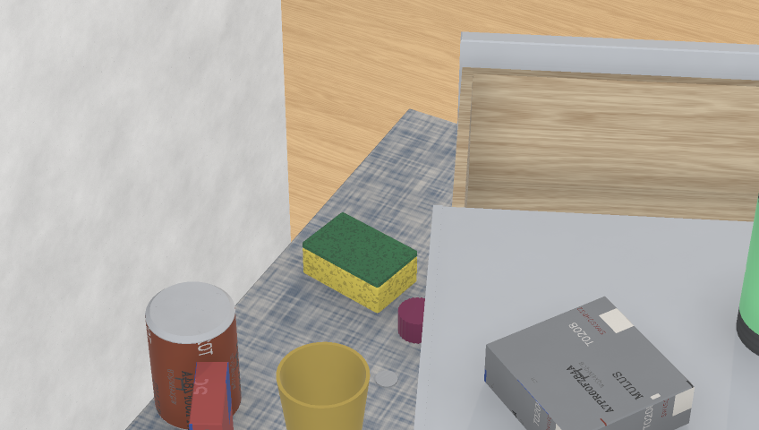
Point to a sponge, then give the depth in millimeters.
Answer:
[360, 262], 1627 millimeters

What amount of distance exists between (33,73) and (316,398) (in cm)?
36.4

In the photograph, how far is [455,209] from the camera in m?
1.12

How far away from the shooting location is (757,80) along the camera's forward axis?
127.8cm

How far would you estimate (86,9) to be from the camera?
1562mm

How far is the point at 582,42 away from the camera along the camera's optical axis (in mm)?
1274

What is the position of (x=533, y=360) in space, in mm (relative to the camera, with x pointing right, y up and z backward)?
(84, -79, -973)

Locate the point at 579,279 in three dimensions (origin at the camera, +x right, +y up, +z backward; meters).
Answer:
(0.119, -0.039, -1.068)

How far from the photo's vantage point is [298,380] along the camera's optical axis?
146.1 cm

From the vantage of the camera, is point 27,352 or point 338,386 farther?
point 27,352

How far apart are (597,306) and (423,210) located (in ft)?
2.44

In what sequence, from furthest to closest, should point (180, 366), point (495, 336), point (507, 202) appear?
point (180, 366) > point (507, 202) > point (495, 336)

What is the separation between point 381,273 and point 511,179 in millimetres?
299

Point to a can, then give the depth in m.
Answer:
[188, 340], 1.448 m

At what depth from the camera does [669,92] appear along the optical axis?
50.46 inches

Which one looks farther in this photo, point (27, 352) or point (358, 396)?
point (27, 352)

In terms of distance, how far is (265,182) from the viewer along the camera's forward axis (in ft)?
6.53

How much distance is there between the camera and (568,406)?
0.95 meters

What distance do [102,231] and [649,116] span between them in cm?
61.9
